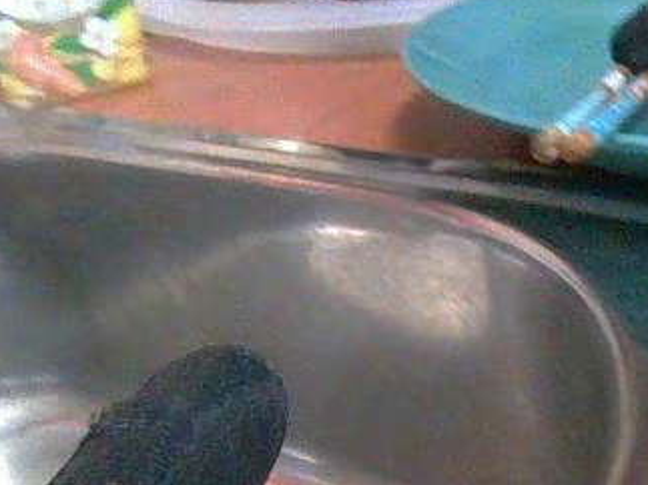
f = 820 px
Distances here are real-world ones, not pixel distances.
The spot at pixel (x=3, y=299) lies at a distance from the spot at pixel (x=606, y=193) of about 29 cm.
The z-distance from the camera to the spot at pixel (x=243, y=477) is 9 cm.
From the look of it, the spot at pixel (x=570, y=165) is 26 cm from the camera.
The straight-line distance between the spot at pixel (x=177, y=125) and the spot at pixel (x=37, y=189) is 7 cm.
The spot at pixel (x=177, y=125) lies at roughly 38 cm from the camera.
